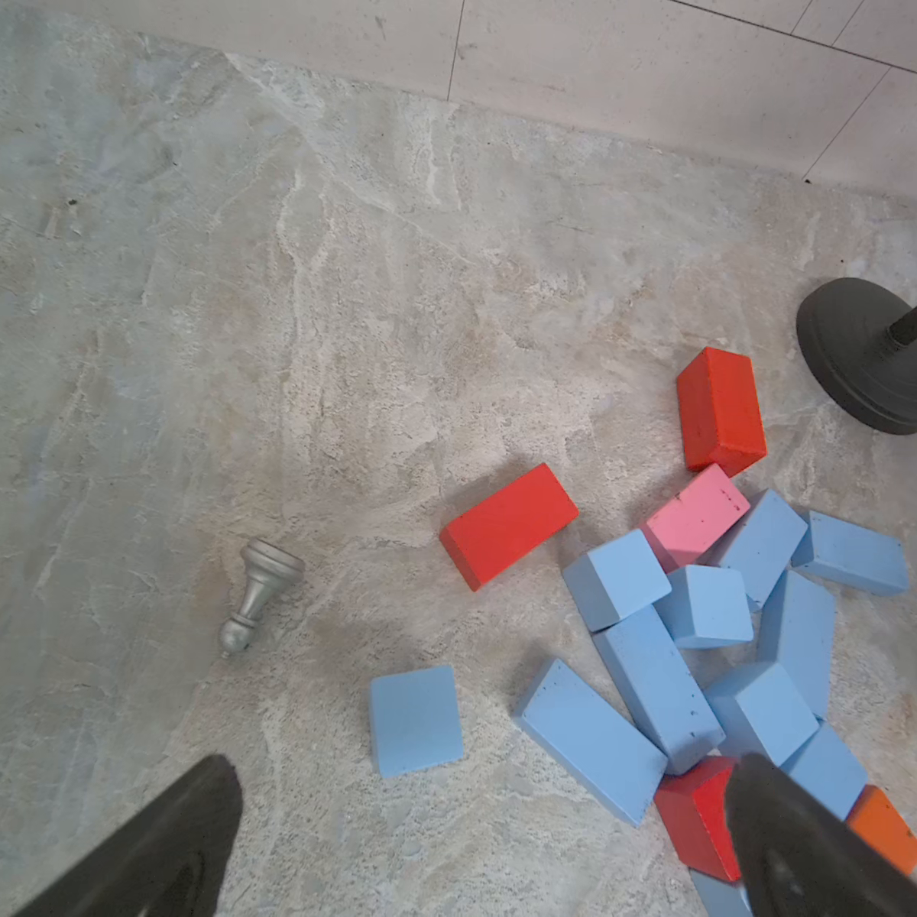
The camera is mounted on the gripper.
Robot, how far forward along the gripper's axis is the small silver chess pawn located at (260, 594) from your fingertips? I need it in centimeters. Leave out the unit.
9.2

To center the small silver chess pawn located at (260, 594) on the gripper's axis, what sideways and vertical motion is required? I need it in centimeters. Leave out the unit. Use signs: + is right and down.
[-8.4, 3.5]

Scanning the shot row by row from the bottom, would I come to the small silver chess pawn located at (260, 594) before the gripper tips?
no

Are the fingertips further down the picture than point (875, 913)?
no

